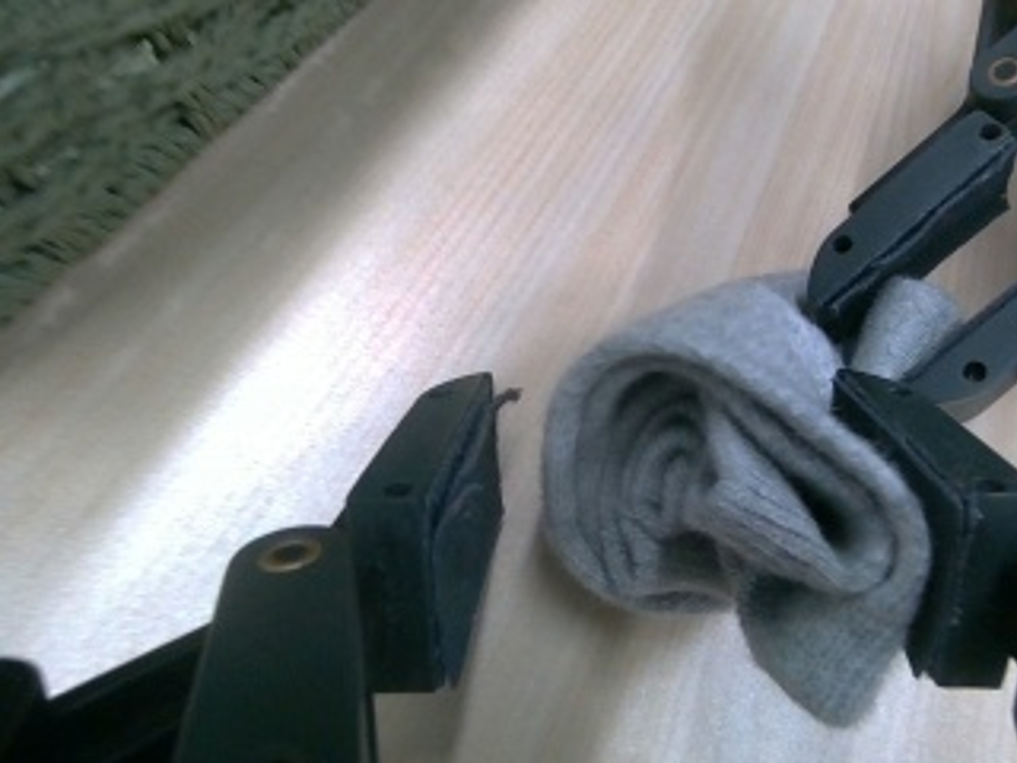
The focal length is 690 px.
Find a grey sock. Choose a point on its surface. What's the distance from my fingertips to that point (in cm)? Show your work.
Where the fingertips would meet: at (657, 427), depth ≈ 11.4 cm
Grey sock: at (726, 503), depth ≈ 7.4 cm
Forward = object depth - fingertip depth = 7.4 - 11.4 = -4.0 cm
Right of the fingertips ≈ 0.4 cm
Down from the fingertips ≈ 0.6 cm
Total distance = sqrt(forward^2 + right^2 + down^2) = sqrt((-4.0)^2 + 0.4^2 + 0.6^2) = 4.1 cm
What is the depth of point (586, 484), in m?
0.087
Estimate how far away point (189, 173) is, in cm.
11.4
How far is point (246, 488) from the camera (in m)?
0.097
